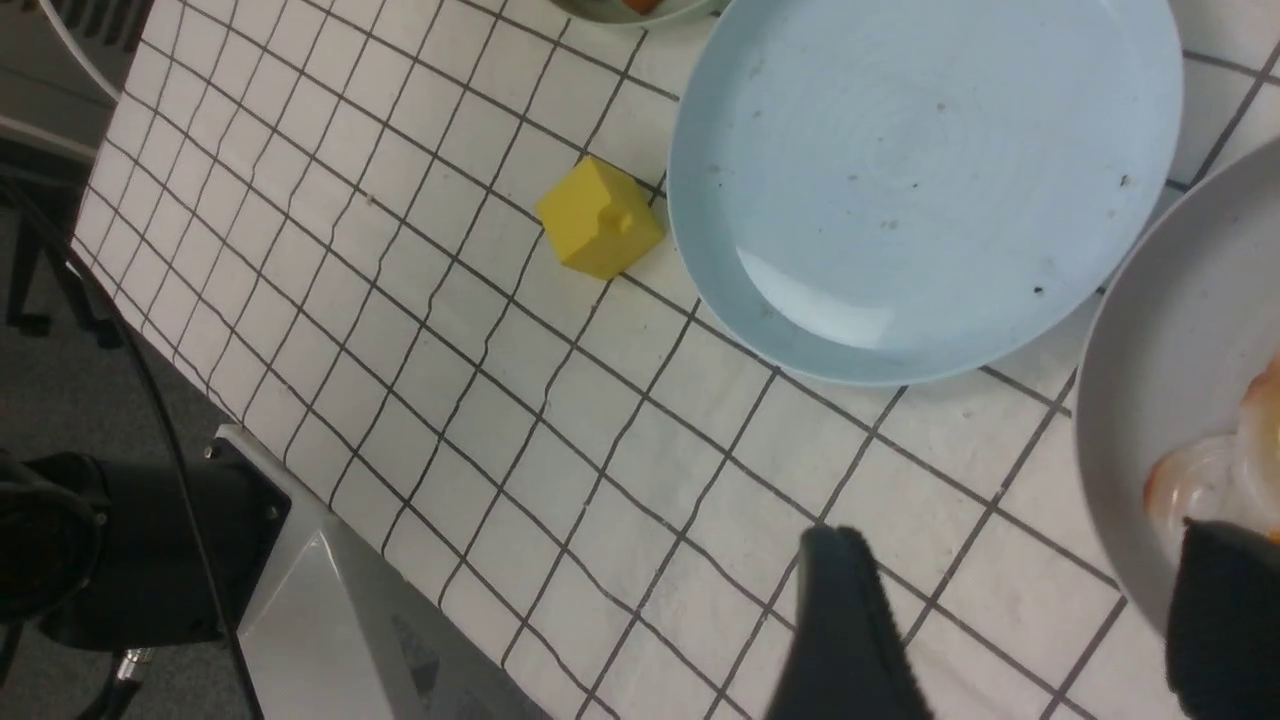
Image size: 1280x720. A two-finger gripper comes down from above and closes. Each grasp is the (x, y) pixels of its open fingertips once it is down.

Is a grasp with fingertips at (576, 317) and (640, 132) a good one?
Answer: Yes

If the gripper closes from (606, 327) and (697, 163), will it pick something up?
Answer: No

